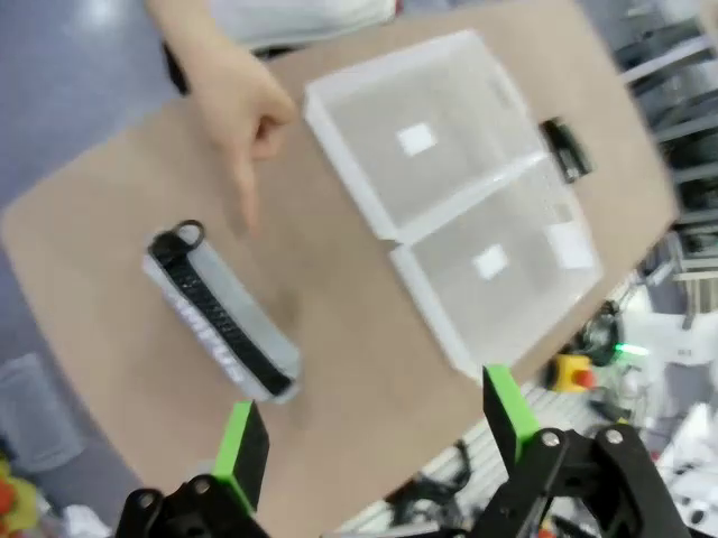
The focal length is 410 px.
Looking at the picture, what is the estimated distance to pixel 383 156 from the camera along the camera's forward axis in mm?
532

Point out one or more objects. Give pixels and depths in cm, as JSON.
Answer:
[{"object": "stapler", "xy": [563, 150], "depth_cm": 62.3}, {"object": "pouch", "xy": [219, 312], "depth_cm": 37.4}]

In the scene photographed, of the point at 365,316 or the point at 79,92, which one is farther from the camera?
the point at 79,92

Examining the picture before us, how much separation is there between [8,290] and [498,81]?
1516mm

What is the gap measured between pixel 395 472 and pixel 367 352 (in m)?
0.18

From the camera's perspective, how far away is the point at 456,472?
2.327 feet

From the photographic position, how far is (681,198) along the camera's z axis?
2122 mm

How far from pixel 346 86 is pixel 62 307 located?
0.45m

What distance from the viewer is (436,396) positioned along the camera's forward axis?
551 mm

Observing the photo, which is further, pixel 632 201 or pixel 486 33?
pixel 632 201

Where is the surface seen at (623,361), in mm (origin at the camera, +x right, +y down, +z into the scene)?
(627, 206, 816)

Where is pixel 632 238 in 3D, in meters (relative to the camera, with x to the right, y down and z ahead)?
(0.563, -0.077, 0.712)

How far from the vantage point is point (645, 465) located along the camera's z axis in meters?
0.07

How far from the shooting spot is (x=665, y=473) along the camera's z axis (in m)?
0.78

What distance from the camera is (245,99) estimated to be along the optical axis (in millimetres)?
303

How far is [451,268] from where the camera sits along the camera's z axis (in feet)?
1.84

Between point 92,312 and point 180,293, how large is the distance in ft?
0.50
